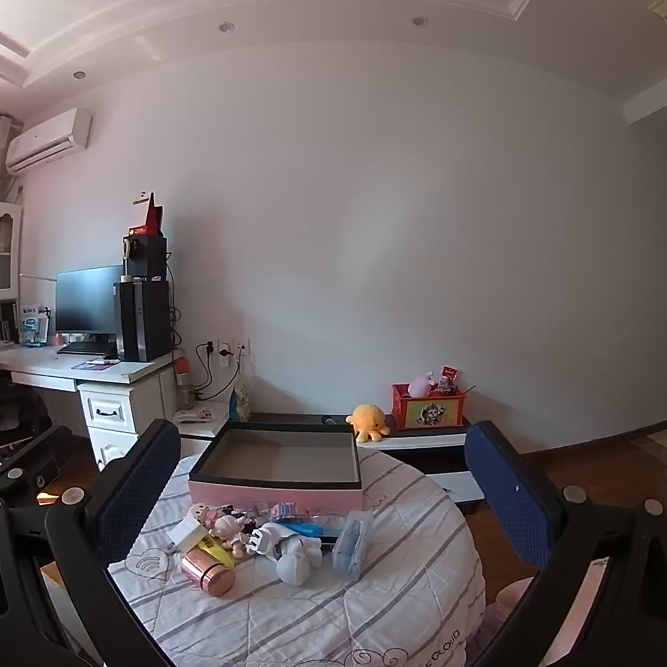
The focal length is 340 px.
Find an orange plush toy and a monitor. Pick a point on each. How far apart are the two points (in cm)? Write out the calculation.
Orange plush toy: pixel (368, 421), depth ≈ 142.4 cm
Monitor: pixel (85, 296), depth ≈ 155.2 cm
Gap in the image plane ≈ 160.7 cm
Depth gap = 155.2 − 142.4 = 12.8 cm
Total distance = √(gap in the image plane² + depth gap²) = √(160.7² + 12.8²) = 161.2 cm
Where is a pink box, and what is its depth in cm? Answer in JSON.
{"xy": [254, 466], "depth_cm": 62.5}
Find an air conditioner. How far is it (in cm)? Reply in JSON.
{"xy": [61, 136], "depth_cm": 145.8}
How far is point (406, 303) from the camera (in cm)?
166.1
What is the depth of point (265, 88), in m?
1.57
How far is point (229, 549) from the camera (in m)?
0.39
